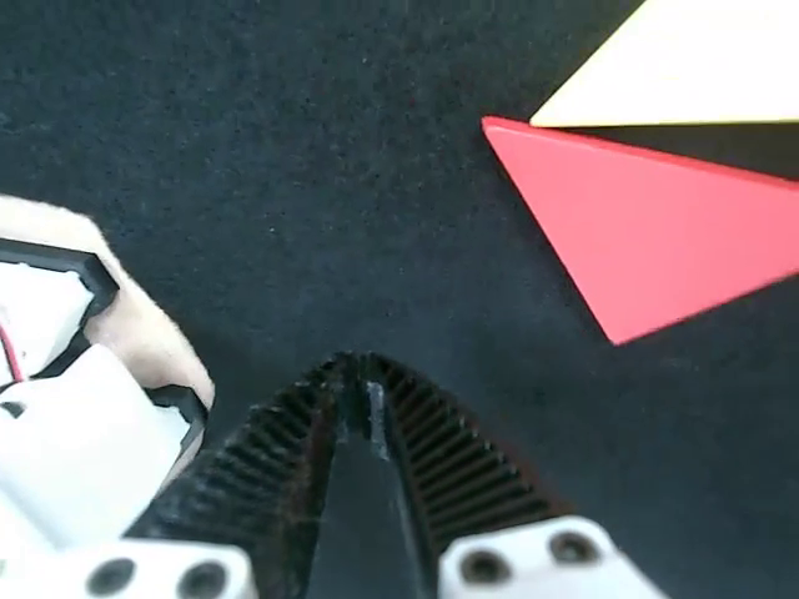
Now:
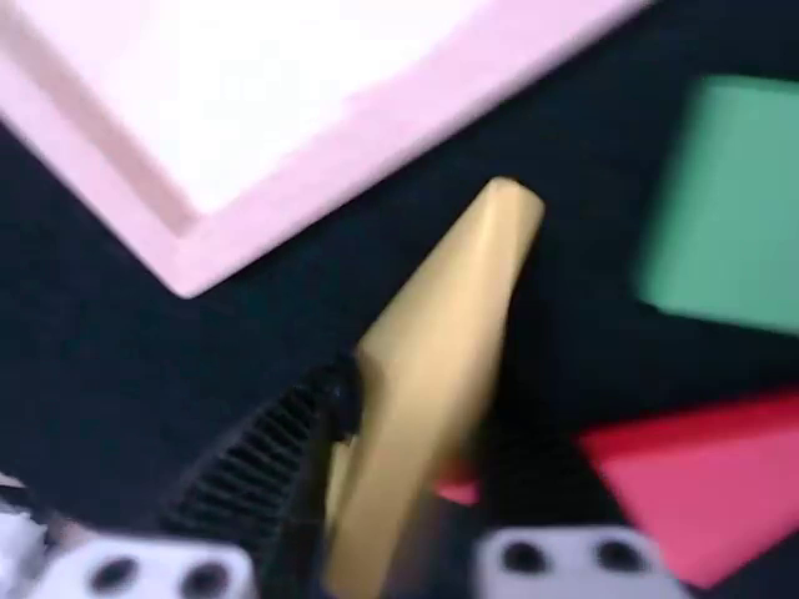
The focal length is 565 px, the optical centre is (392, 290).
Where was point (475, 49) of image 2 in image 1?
out of view
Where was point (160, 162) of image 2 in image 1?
out of view
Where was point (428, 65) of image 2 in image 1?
out of view
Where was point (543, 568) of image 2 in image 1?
on the gripper
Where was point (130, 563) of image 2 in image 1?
on the gripper
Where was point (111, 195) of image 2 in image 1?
out of view
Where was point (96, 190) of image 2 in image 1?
out of view
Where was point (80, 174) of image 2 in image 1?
out of view
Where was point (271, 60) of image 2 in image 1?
out of view
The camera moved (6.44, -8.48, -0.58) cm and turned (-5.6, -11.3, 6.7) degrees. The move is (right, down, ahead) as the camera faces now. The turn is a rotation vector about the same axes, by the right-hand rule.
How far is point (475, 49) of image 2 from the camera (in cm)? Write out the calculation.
Same point in image 1: out of view, so can't triangulate
Estimated depth ≈ 8.2 cm
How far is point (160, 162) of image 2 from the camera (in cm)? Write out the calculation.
Same point in image 1: out of view, so can't triangulate
Estimated depth ≈ 10.3 cm
